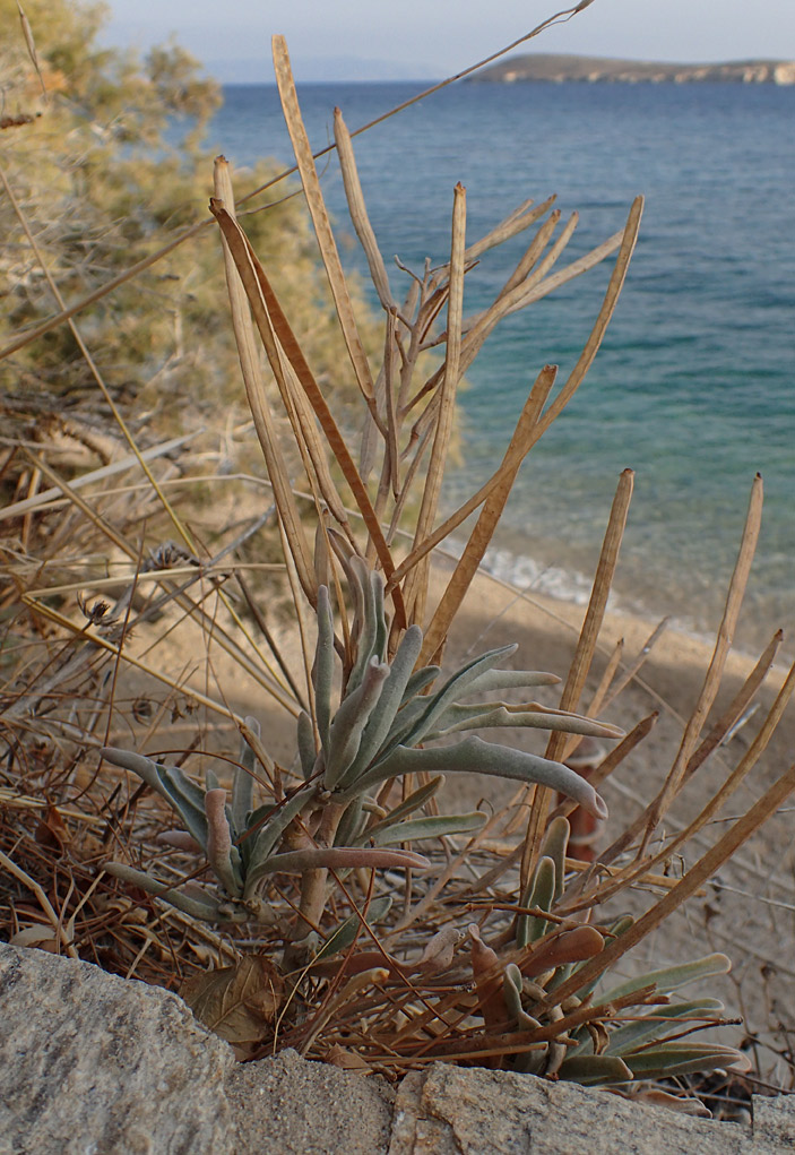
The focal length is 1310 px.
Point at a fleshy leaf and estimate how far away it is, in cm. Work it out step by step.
Pixel: (487, 764)
Opposite edges: (374, 766), (595, 791)
Span in pixels = sqrt((595 - 374)**2 + (791 - 766)**2) = 222 px
Real span ~ 6.5 cm
Distance = focal length * real span / span in pixels = 1310 * 6.5 / 222 = 38.4 cm
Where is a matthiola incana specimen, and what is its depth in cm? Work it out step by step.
Pixel: (352, 768)
Opposite edges: (139, 884), (551, 675)
Span in pixels = sqrt((551 - 139)**2 + (884 - 675)**2) = 462 px
Real span ~ 14.8 cm
Distance = focal length * real span / span in pixels = 1310 * 14.8 / 462 = 42.0 cm
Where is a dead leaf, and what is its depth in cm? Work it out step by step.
Pixel: (236, 998)
Opposite edges: (189, 1006), (283, 991)
Span in pixels = sqrt((283 - 189)**2 + (1006 - 991)**2) = 95 px
Real span ~ 3.2 cm
Distance = focal length * real span / span in pixels = 1310 * 3.2 / 95 = 44.1 cm
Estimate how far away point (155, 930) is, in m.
0.520
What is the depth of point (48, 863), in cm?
51.9
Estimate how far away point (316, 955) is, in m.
0.453
